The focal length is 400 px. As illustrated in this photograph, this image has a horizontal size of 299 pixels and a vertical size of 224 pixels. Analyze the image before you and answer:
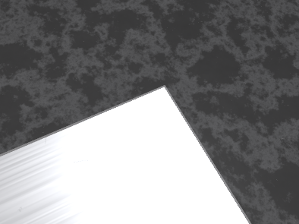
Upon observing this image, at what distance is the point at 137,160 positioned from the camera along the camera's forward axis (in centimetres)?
19.6

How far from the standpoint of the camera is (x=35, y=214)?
0.178 m

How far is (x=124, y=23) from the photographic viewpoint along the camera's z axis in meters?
1.131

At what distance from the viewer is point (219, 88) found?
1.074m

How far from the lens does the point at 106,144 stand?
19.8cm

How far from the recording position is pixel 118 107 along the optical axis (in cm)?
20.8

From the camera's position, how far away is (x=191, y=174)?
0.645ft

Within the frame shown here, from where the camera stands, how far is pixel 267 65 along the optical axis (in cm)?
112.9
